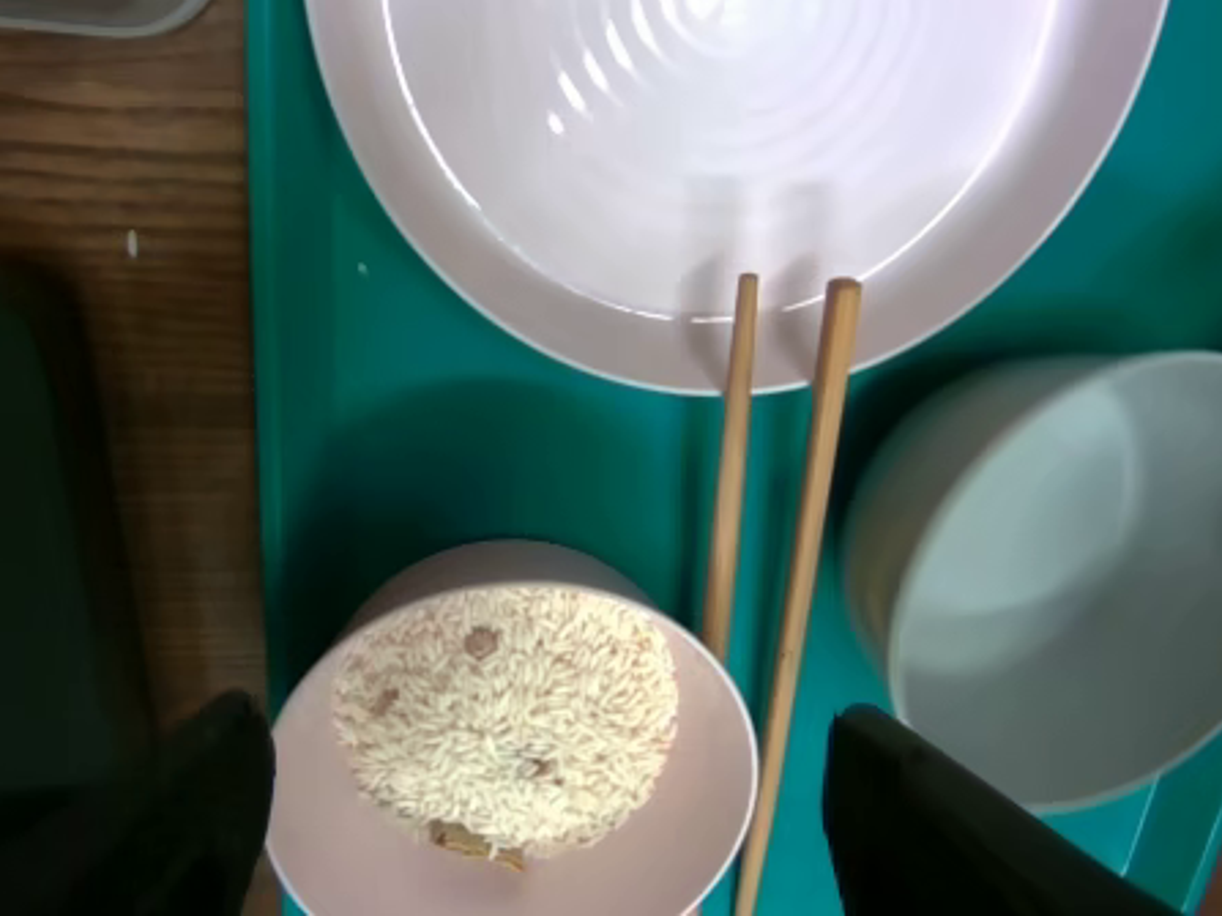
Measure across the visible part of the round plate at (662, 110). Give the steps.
Actual size ≈ 16.7 cm
Opposite edges: (359, 162), (1097, 162)
Apparent size = 1097 − 359 = 738 px
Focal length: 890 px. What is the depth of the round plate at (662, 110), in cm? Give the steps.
Depth = focal length × actual size / apparent size = 890 × 16.7 / 738 = 20.1 cm
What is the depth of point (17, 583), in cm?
23.0
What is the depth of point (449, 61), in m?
0.195
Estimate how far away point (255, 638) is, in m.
0.245
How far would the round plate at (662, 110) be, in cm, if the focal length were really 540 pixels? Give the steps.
Depth = focal length × actual size / apparent size = 540 × 16.7 / 738 = 12.2 cm
